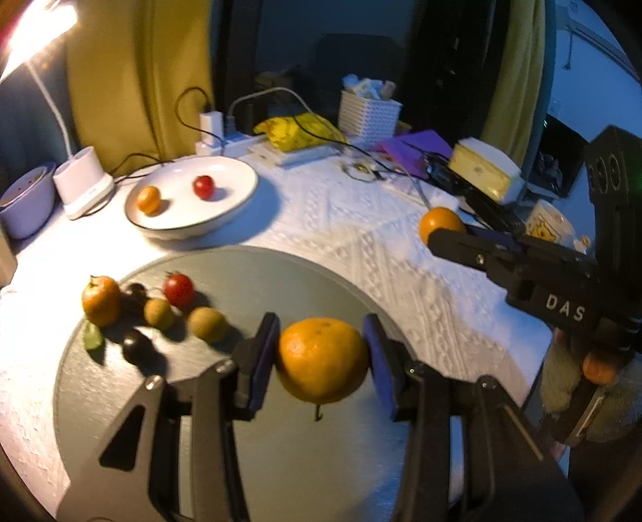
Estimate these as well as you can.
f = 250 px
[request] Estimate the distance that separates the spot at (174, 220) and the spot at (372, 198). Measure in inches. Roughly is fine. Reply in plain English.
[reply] A straight line from the spot at (174, 220) to the spot at (372, 198) would be 10 inches long.
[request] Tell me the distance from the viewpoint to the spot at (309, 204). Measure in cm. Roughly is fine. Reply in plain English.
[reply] From the viewpoint of this photo, the spot at (309, 204) is 31 centimetres away.
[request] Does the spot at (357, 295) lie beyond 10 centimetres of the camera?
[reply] Yes
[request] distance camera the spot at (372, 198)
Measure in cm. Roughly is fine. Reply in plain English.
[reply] The z-distance from the camera to the spot at (372, 198) is 34 centimetres.
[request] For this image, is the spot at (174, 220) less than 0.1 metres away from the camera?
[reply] No
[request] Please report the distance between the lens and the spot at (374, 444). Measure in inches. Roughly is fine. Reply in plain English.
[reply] The camera is separated from the spot at (374, 444) by 5 inches.
